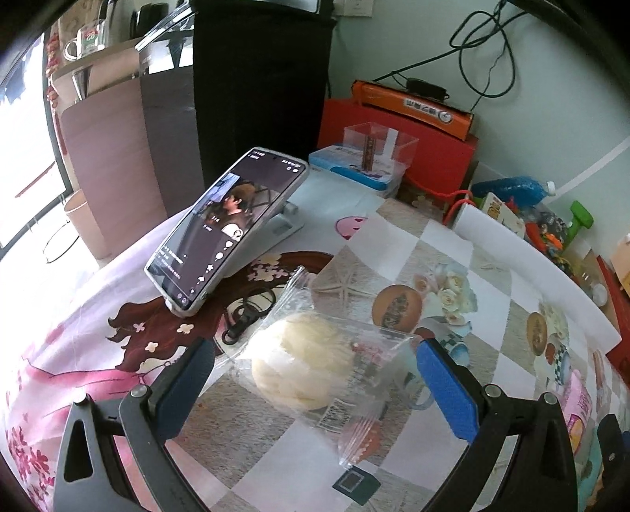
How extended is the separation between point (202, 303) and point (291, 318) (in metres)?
0.085

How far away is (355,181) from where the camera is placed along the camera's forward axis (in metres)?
0.343

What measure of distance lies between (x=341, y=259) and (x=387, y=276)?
4.3cm

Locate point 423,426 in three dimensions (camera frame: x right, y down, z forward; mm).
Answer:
(74, 105, 127)

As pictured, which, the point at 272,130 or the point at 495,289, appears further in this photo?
the point at 272,130

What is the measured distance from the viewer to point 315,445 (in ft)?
0.393

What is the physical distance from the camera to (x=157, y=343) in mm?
148

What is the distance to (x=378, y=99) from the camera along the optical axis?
35.8 cm

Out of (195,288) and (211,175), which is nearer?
(195,288)

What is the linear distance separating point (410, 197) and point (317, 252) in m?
0.282

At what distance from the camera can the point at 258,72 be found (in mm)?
286

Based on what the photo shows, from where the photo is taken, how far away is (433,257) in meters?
0.221

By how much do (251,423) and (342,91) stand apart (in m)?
0.723

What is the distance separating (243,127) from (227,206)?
0.769ft

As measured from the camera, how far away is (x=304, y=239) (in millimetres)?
238

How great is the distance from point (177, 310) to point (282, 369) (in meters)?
0.101

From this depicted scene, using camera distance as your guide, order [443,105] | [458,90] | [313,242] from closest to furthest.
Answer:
[313,242] < [443,105] < [458,90]

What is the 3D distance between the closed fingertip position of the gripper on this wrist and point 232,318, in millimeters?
72

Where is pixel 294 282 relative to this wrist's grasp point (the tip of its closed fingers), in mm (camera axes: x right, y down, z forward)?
(-12, -28, 20)

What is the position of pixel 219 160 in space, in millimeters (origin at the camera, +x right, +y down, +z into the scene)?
(-152, -180, 344)

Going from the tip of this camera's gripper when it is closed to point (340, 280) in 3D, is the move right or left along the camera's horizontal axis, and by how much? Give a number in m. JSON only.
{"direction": "right", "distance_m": 0.021}

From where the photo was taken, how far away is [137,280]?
18.0cm

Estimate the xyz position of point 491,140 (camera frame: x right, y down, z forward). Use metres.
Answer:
(0.413, -0.304, 0.389)

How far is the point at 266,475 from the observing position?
0.104 meters

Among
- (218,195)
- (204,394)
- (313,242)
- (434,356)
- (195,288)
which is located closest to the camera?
(434,356)

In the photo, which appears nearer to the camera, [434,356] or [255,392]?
[434,356]

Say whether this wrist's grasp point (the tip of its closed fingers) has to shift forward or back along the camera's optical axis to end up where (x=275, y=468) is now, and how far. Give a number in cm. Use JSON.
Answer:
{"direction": "back", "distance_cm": 2.3}
